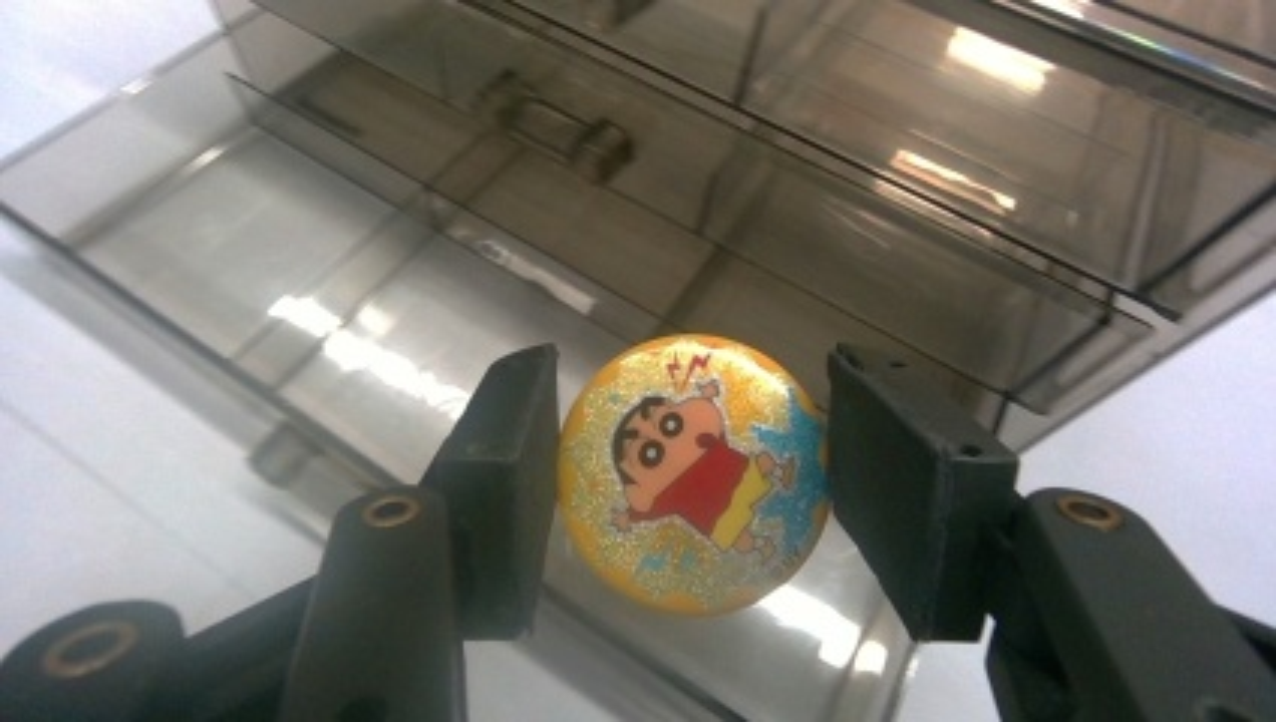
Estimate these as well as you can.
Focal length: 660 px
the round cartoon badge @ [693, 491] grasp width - 1.4 inches
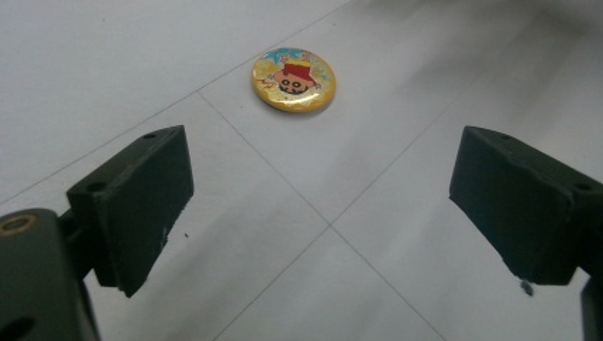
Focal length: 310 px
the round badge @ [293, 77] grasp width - 1.6 inches
